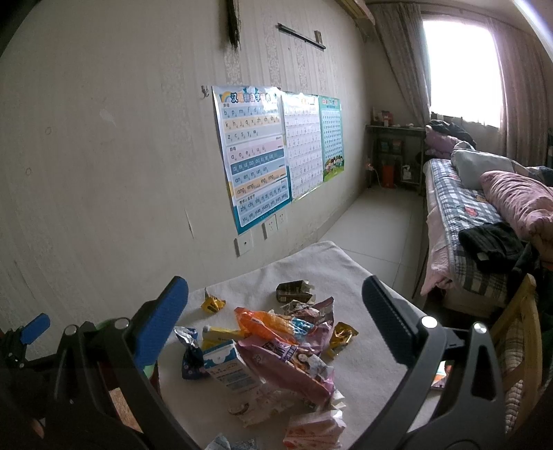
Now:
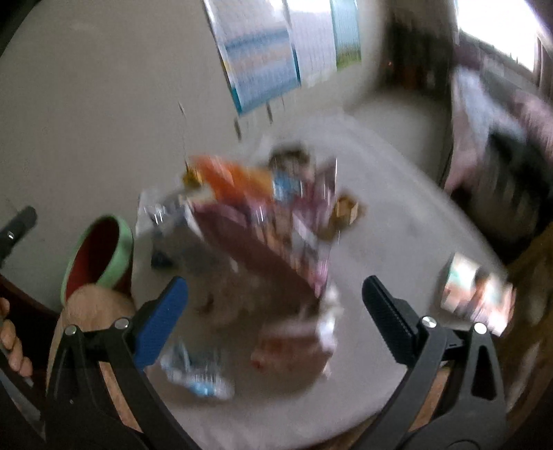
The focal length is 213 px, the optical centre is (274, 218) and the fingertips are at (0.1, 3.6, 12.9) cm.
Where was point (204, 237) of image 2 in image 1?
[246, 364]
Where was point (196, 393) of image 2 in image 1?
out of view
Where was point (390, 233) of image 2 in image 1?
[378, 346]
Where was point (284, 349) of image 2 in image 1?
[307, 432]
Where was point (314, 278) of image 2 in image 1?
[325, 387]
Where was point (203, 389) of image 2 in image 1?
out of view
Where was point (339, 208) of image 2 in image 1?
[337, 330]
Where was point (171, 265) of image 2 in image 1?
[204, 378]
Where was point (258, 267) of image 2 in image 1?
[286, 383]
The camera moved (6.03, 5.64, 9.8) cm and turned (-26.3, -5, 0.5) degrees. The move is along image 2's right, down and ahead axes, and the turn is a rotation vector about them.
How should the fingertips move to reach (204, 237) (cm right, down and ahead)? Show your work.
Match in image 1: (246, 364)
Lens distortion: noticeable, but triangulation still works here
With the camera's turn undone = (246, 364) rotated by (26.3, 5, -0.5) degrees = (269, 248)
Disparity in x = 269 − 204 = 65 px
Pixels from centre = 269 − 274 = -5 px
Depth = (focal length × move right − pixels from centre × move ahead) / disparity = (213 × 6.03 − (-5) × 9.8) / 65 = (1284.39 − (-49)) / 65 = 1333.39 / 65 = 20.5 cm
Right of the camera ≈ -7.1 cm
Down from the camera ≈ 1.9 cm
From the fingertips = (right, down, depth) − fingertips = (-7.1, 1.9, 20.5) − (0.1, 3.6, 12.9) = (-7.2, -1.7, 7.6) cm
Would closing now pinch that exact spot? no
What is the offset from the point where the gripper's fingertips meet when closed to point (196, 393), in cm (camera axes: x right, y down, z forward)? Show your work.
Match in image 1: out of view, so can't triangulate
Depth by eye ≈ 15.0 cm
Right of the camera ≈ -8.0 cm
Down from the camera ≈ 17.8 cm
From the fingertips = (right, down, depth) − fingertips = (-8.0, 17.8, 15.0) − (0.1, 3.6, 12.9) = (-8.1, 14.2, 2.1) cm
Would closing now pinch that exact spot? no
